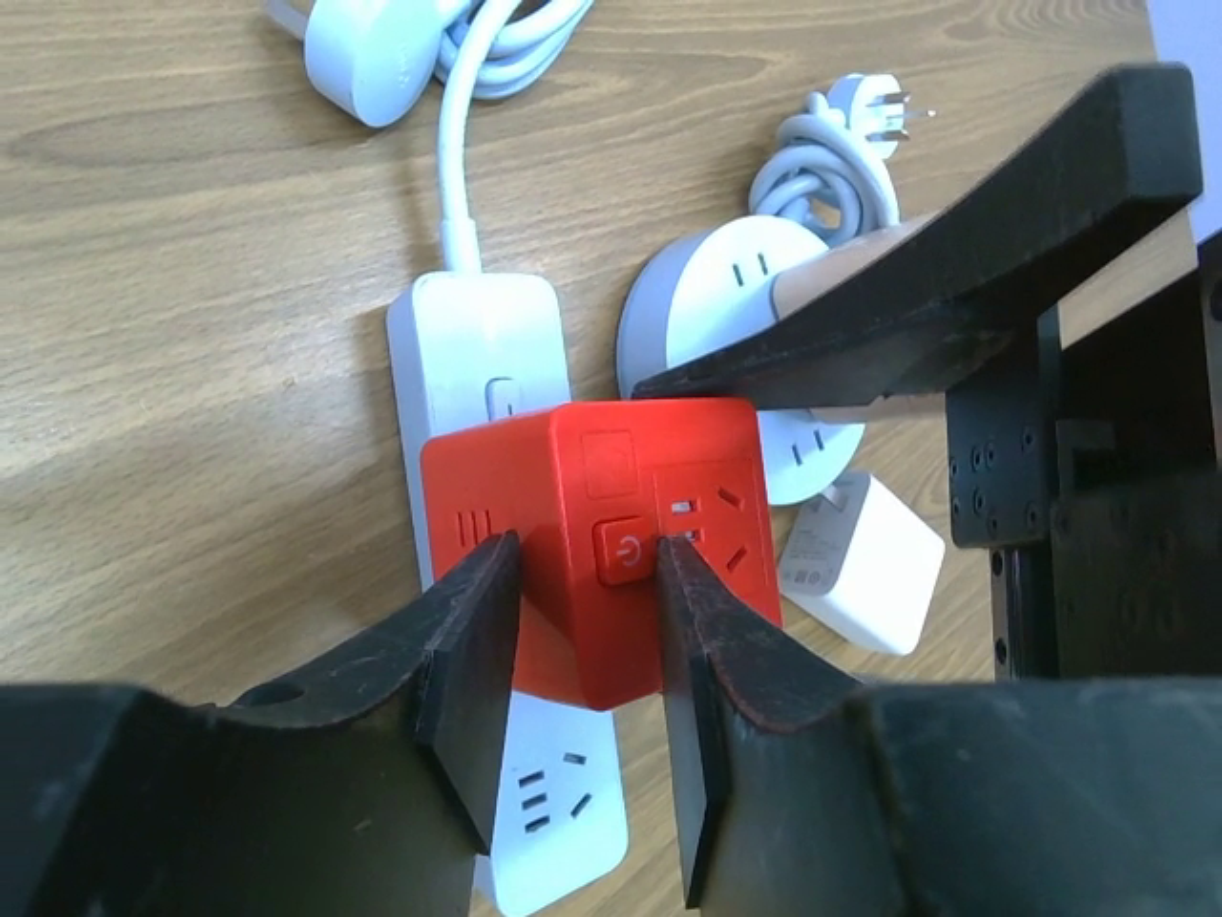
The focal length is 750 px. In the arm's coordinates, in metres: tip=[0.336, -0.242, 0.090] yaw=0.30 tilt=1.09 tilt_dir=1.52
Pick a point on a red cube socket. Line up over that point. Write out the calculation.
Red cube socket: at (592, 478)
Where the gripper would land: (587, 550)
Error right in the image ≈ -0.003 m
Error up in the image ≈ 0.014 m
Image right, in the arm's axes = (cos(yaw), sin(yaw)) = (cos(0.30), sin(0.30)) = (0.955, 0.296)
Image up, in the arm's axes = (-sin(yaw), cos(yaw)) = (-0.296, 0.955)
Move = error right * image right + error up * image up = -0.003 * (0.955, 0.296) + 0.014 * (-0.296, 0.955) = (-0.007, 0.012) m
Goal = tip + move = (0.336, -0.242) + (-0.007, 0.012) = (0.329, -0.230) m
Length of the move = sqrt((-0.007)^2 + 0.012^2) = 0.014 m
Already lined up (within 0.02 m)? 0.014 < 0.02, so yes
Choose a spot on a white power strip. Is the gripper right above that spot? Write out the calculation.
White power strip: at (478, 342)
Where the gripper would land: (587, 550)
Error right in the image ≈ -0.002 m
Error up in the image ≈ 0.055 m
Image right, in the arm's axes = (cos(yaw), sin(yaw)) = (cos(0.30), sin(0.30)) = (0.955, 0.296)
Image up, in the arm's axes = (-sin(yaw), cos(yaw)) = (-0.296, 0.955)
Move = error right * image right + error up * image up = -0.002 * (0.955, 0.296) + 0.055 * (-0.296, 0.955) = (-0.018, 0.052) m
Goal = tip + move = (0.336, -0.242) + (-0.018, 0.052) = (0.318, -0.190) m
Length of the move = sqrt((-0.018)^2 + 0.052^2) = 0.055 m
Lined up (within 0.02 m)? 0.055 >= 0.02, so no
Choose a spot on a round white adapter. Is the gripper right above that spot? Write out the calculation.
Round white adapter: at (701, 297)
Where the gripper would land: (587, 550)
Error right in the image ≈ 0.074 m
Error up in the image ≈ 0.080 m
Image right, in the arm's axes = (cos(yaw), sin(yaw)) = (cos(0.30), sin(0.30)) = (0.955, 0.296)
Image up, in the arm's axes = (-sin(yaw), cos(yaw)) = (-0.296, 0.955)
Move = error right * image right + error up * image up = 0.074 * (0.955, 0.296) + 0.080 * (-0.296, 0.955) = (0.047, 0.098) m
Goal = tip + move = (0.336, -0.242) + (0.047, 0.098) = (0.383, -0.144) m
Length of the move = sqrt(0.047^2 + 0.098^2) = 0.109 m
Lined up (within 0.02 m)? 0.109 >= 0.02, so no
